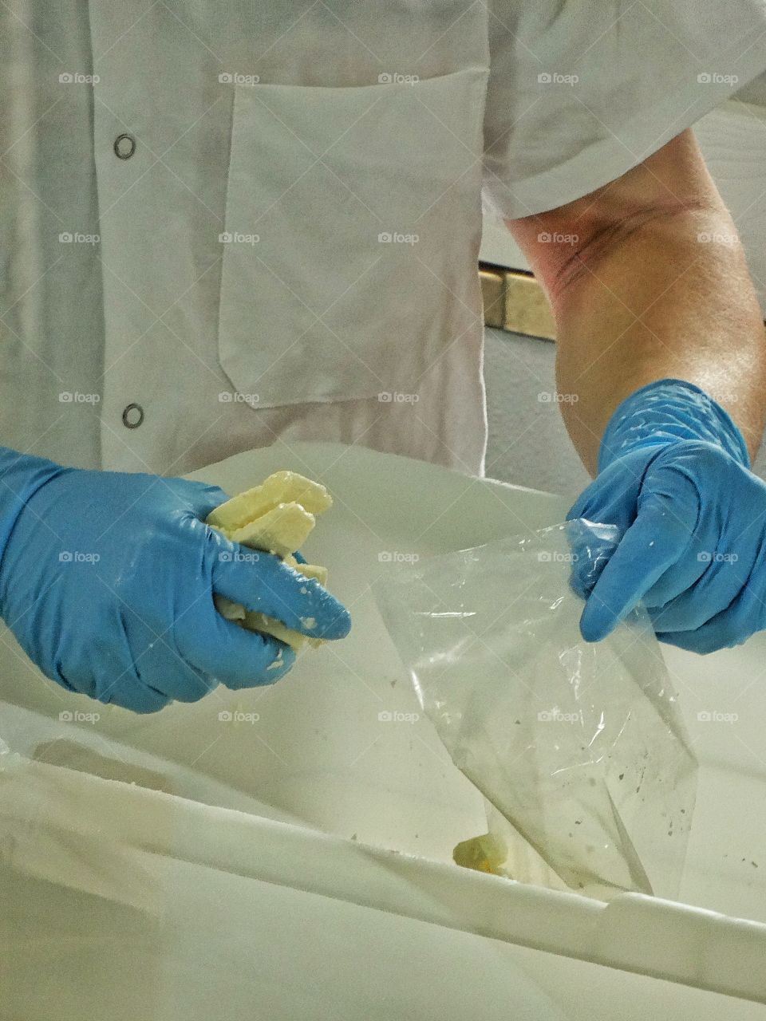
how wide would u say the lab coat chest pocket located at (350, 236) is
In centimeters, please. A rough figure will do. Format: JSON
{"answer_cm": 13}
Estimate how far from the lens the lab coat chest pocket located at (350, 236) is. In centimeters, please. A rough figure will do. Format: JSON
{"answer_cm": 79}
